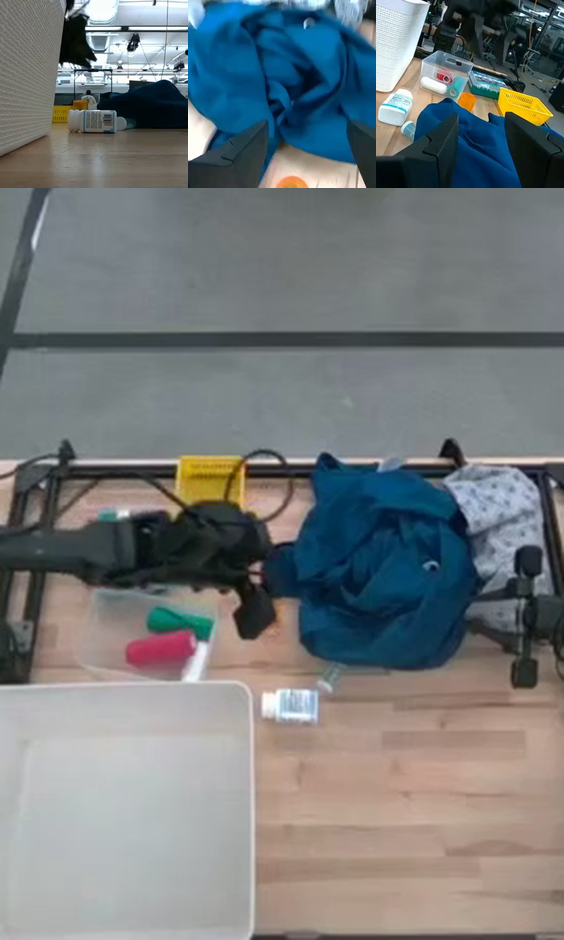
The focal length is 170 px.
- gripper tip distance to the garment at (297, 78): 150 mm
